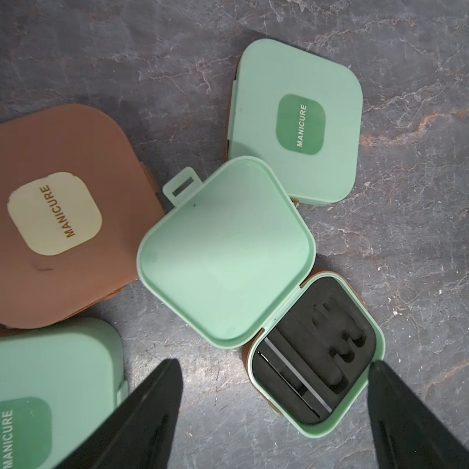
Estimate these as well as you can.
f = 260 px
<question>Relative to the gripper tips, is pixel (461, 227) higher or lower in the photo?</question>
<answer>higher</answer>
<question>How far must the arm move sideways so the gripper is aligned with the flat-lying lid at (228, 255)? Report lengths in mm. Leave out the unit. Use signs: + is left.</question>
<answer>30</answer>
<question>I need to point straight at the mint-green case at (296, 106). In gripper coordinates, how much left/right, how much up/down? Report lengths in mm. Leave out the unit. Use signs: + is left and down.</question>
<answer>[-19, -76]</answer>
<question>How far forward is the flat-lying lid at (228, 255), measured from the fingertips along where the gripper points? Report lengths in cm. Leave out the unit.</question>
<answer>9.3</answer>
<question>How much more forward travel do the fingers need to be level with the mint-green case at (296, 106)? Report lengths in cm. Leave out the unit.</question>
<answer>15.5</answer>
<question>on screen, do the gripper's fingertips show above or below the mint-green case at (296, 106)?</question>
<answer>below</answer>
